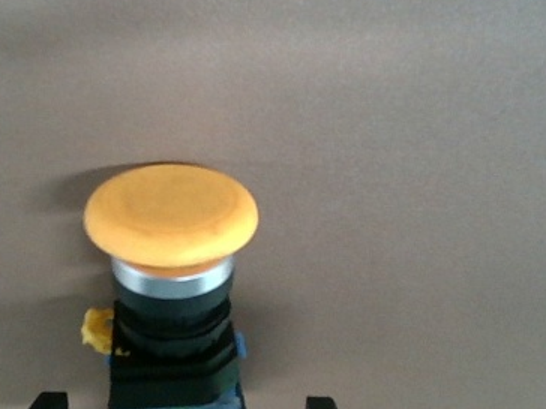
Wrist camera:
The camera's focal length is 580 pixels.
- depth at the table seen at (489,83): 6 in.
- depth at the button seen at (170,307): 5 in.
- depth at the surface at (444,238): 7 in.
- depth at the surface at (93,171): 6 in.
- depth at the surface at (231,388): 6 in.
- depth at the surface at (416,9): 5 in.
